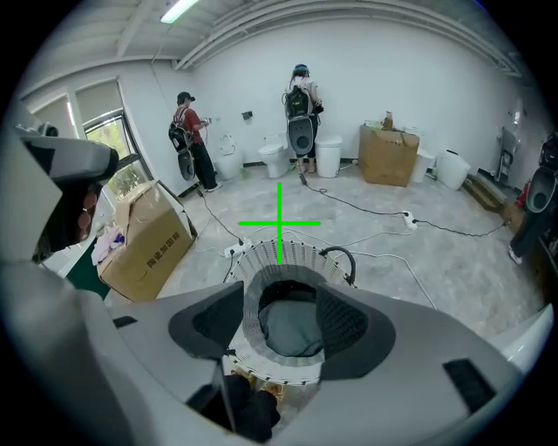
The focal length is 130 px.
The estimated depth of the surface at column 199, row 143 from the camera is 1.61 m.
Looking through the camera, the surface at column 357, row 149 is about 1.85 m away.
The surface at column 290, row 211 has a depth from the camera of 1.29 m.
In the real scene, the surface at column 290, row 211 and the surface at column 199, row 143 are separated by 1.70 m, point to point.
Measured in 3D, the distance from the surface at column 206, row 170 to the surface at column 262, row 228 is 1.54 m.
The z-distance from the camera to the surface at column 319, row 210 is 1.23 m.
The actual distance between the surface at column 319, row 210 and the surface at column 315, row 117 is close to 1.21 m.
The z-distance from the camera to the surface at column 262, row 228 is 1.16 m.
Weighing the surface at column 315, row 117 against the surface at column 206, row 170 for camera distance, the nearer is the surface at column 315, row 117.
